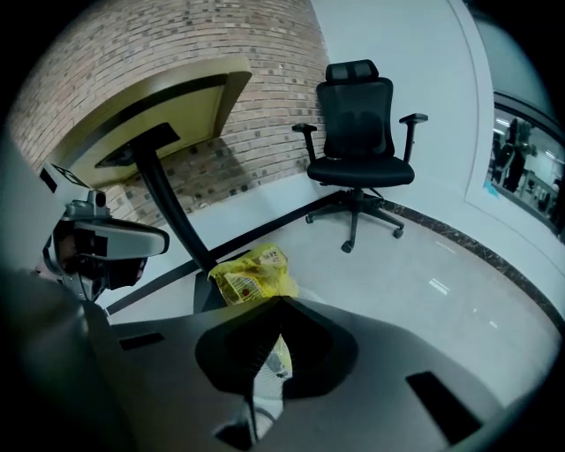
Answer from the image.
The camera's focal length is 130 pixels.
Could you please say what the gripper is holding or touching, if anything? Unclear, possibly something yellow and crinkly
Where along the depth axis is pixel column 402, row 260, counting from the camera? Depth: 0.564 m.
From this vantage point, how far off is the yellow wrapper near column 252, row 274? Roughly 0.119 m.
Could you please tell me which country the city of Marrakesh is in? Marrakesh is in Morocco.
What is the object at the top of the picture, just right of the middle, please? A black office chair
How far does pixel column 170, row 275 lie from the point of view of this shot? It's about 0.706 m away.
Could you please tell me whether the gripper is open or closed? The gripper looks closed, with its fingertips close together.
